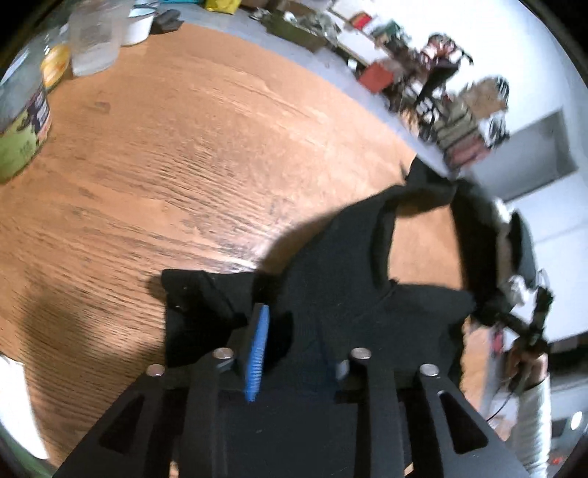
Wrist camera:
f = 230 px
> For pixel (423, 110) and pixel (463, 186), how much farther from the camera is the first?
Approximately 43.6 inches.
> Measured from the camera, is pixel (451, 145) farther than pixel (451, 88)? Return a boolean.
True
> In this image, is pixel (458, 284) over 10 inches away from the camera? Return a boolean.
True
